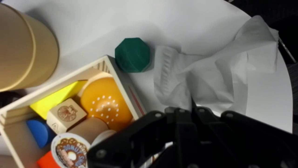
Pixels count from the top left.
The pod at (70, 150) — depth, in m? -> 0.164m
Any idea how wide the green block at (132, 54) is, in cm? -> 3.8cm
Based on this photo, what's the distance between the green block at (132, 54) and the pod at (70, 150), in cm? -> 11.1cm
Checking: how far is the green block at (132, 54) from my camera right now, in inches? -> 6.8in
